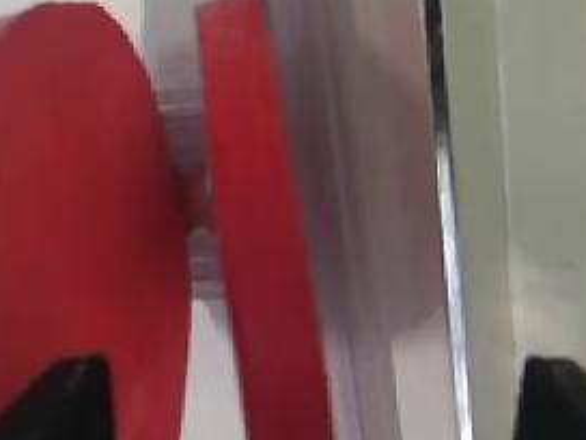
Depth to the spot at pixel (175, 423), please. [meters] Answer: About 0.17 meters from the camera.
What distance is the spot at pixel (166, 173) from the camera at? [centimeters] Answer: Its depth is about 18 centimeters.
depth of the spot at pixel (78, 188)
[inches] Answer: 5 inches from the camera.
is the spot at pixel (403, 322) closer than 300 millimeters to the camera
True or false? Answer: true
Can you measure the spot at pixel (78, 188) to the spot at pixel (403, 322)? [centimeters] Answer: Approximately 8 centimeters.
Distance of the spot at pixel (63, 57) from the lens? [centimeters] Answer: It's about 13 centimeters away.
